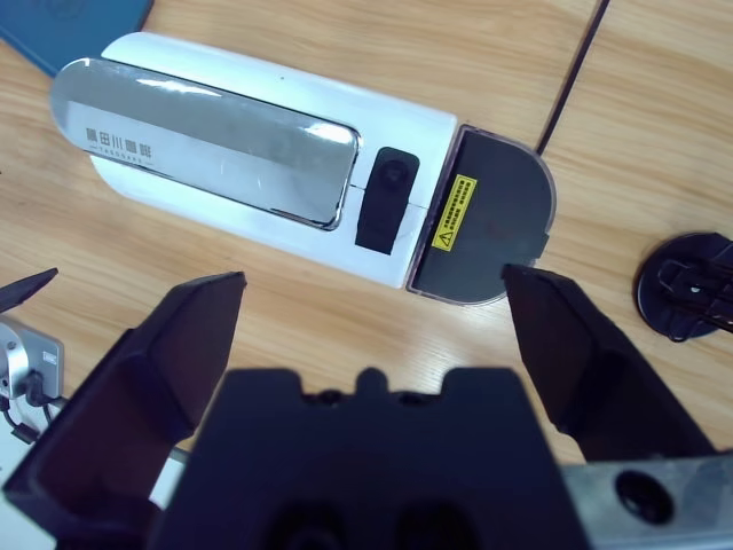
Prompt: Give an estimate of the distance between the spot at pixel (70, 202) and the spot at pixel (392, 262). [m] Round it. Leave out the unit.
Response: 0.50

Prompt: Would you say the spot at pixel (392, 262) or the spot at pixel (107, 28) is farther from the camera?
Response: spot at pixel (107, 28)

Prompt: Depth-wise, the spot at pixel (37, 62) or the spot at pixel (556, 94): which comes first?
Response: spot at pixel (556, 94)

